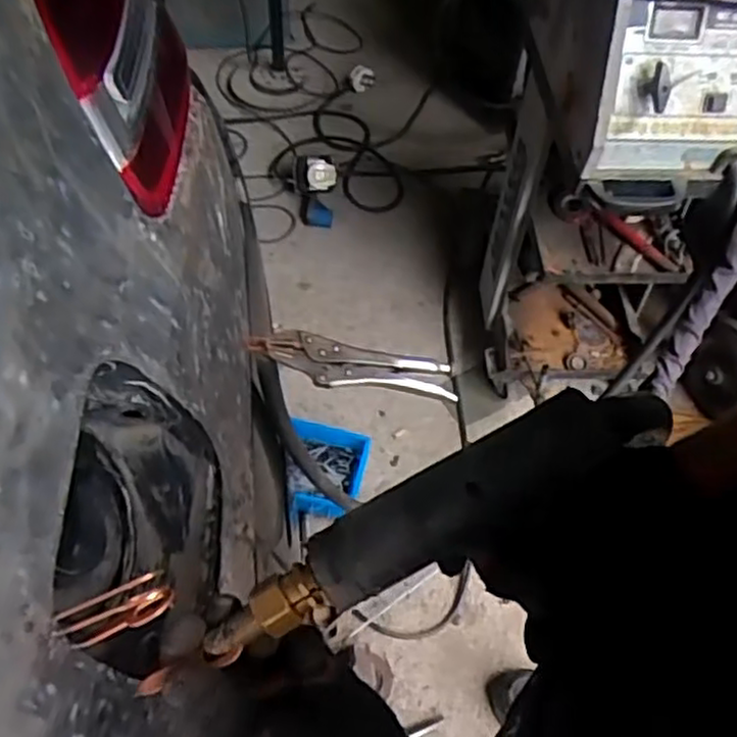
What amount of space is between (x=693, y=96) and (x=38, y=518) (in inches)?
40.63

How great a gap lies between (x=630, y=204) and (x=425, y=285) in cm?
79.1

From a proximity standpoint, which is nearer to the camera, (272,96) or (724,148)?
(724,148)

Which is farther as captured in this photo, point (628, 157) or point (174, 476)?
point (628, 157)

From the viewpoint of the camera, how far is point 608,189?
43.83 inches

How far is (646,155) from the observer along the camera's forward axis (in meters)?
1.09

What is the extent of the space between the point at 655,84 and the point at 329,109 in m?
1.36

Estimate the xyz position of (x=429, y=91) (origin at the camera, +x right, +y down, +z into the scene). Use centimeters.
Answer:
(18.8, -85.9, 224.5)

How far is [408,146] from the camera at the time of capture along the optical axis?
6.903ft

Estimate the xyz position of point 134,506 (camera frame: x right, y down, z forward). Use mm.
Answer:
(-173, 102, 535)

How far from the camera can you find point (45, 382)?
1.374 ft

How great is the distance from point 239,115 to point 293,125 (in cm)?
16.9

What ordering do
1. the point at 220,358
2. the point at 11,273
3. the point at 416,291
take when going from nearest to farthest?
the point at 11,273, the point at 220,358, the point at 416,291

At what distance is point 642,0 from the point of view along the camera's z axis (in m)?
0.98

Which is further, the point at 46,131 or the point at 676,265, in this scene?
the point at 676,265

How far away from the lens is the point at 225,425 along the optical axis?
1.996 ft

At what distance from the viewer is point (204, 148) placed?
2.380 ft

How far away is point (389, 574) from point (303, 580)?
4.3 centimetres

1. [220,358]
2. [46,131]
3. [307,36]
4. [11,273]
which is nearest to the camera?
[11,273]

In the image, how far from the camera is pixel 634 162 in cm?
109.9

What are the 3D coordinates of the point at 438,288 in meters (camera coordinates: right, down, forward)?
(0.178, -0.204, 1.840)

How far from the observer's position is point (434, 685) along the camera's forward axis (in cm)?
129.0

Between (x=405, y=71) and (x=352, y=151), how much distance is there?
329mm
